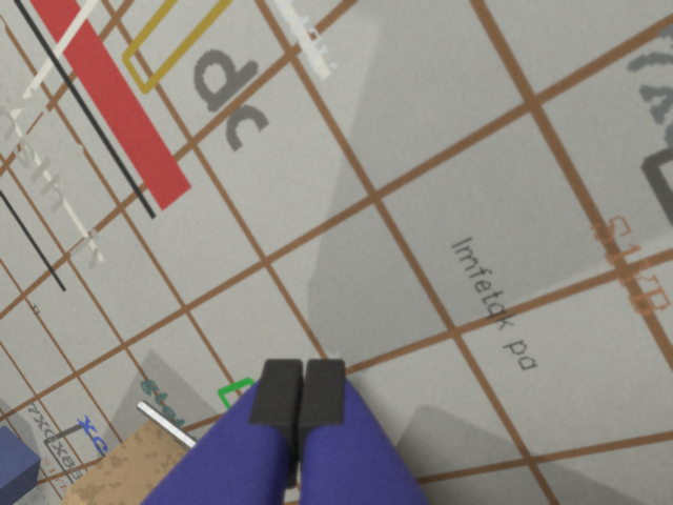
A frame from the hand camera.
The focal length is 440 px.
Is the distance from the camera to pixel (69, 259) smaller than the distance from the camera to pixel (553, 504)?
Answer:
No
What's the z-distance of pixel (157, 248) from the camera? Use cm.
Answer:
Close to 13.6 cm.
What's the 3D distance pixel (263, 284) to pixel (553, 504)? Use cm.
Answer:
Straight line: 9.1 cm.
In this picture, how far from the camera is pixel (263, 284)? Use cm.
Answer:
Around 12.3 cm.
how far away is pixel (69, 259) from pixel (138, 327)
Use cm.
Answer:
Looks like 3.4 cm.
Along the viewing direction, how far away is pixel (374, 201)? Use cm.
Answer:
10.2 cm or so.
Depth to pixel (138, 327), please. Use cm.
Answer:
Roughly 15.1 cm.
